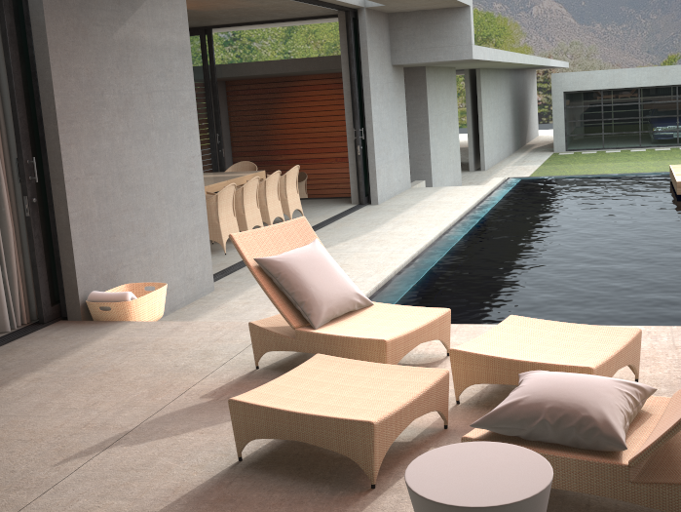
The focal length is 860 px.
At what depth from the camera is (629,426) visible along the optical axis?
331cm

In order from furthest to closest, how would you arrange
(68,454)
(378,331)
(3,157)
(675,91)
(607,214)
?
1. (675,91)
2. (607,214)
3. (3,157)
4. (378,331)
5. (68,454)

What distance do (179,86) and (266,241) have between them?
3.45 meters

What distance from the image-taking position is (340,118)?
19.2 m

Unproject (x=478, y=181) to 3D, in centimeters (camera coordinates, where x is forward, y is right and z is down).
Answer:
(2217, 360, -193)

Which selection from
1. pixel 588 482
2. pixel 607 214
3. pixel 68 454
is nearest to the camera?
pixel 588 482

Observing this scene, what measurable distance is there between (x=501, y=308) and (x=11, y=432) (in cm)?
417

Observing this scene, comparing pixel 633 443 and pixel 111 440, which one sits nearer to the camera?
pixel 633 443

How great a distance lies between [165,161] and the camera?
8.05 meters

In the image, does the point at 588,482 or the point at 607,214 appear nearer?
the point at 588,482

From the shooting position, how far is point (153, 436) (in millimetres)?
4382

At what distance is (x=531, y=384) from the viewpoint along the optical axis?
11.0 feet

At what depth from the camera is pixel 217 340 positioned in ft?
19.7

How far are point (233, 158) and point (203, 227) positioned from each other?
11.7 meters

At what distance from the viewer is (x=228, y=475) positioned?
386cm

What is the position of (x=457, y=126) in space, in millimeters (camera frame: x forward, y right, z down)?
(21168, 2908, -3224)

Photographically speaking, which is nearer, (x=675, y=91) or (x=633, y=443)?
(x=633, y=443)

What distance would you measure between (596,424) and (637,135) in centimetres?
2821

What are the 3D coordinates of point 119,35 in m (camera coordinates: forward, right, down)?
(7.35, -1.87, -1.87)

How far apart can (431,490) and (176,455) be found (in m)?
1.79

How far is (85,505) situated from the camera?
146 inches

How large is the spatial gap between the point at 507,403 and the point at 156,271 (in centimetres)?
518

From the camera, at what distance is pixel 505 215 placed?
12504 millimetres
